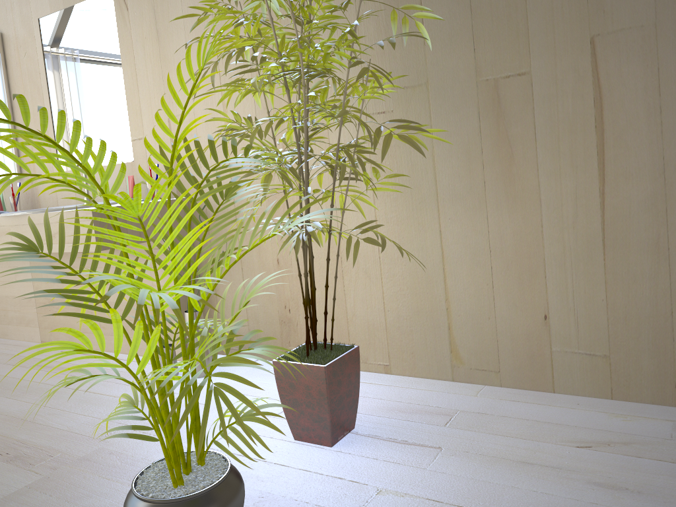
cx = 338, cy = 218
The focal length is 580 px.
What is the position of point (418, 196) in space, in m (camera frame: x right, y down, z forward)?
(0.30, -0.08, 2.19)

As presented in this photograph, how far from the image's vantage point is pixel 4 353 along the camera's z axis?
3275 mm

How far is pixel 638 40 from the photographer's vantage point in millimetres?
1748

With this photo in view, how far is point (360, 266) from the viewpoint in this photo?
2.36 meters

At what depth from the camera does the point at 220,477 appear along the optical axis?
1.24 metres

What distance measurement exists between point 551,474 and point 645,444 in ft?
1.03

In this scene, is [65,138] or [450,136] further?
[65,138]

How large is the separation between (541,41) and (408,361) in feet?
4.14

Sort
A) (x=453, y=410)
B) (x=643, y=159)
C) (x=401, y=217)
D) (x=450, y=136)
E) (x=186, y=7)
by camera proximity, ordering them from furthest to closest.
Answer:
(x=186, y=7), (x=401, y=217), (x=450, y=136), (x=453, y=410), (x=643, y=159)

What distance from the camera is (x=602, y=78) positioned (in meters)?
1.81

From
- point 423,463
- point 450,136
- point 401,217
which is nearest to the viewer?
point 423,463

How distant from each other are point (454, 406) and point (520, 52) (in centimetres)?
120

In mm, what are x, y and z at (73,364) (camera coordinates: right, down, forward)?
(-1326, 730, 2931)

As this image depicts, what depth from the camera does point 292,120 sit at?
68.6 inches

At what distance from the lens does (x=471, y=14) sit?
6.57 feet

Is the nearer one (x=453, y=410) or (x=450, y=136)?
(x=453, y=410)

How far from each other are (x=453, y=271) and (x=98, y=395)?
1.55 meters

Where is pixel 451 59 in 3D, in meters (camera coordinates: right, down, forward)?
(0.40, -0.56, 2.06)

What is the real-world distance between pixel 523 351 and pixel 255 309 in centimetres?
121

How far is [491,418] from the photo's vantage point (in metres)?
1.86

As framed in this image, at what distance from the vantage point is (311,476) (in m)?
1.61

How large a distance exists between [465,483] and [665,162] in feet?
3.60
